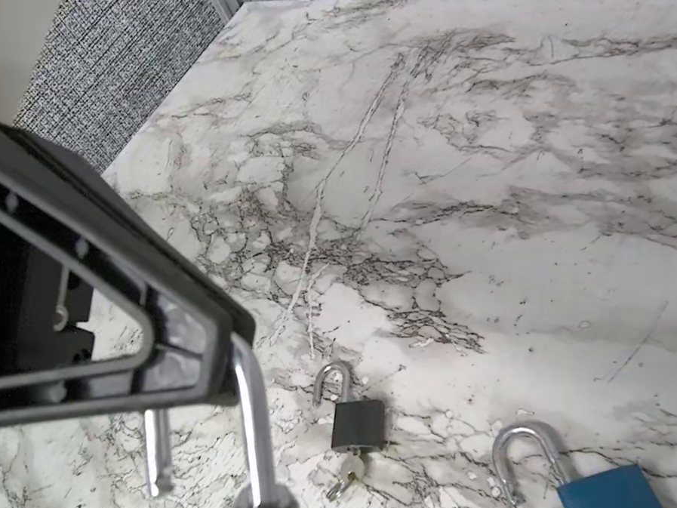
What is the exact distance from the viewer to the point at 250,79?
2.061ft

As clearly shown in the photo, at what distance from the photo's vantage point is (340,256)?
0.406 m

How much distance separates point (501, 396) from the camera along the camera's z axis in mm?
295

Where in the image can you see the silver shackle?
(253,421)

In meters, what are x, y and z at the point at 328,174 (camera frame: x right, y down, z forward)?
(-0.012, -0.065, 0.469)

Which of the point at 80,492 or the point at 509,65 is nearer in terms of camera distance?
the point at 80,492

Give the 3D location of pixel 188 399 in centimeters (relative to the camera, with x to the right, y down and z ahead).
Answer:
(-2.6, 2.4, 8.4)

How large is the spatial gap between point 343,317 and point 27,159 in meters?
0.286

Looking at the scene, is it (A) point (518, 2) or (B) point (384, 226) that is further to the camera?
(A) point (518, 2)

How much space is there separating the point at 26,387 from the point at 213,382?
0.124ft

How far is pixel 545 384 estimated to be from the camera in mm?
290

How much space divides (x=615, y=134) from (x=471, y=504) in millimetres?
252

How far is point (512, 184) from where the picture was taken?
1.252ft

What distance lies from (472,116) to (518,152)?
5.8 cm

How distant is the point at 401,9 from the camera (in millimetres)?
578

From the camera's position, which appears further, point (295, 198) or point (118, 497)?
point (295, 198)

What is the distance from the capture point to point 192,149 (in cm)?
59.4

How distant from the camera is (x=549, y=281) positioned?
327mm
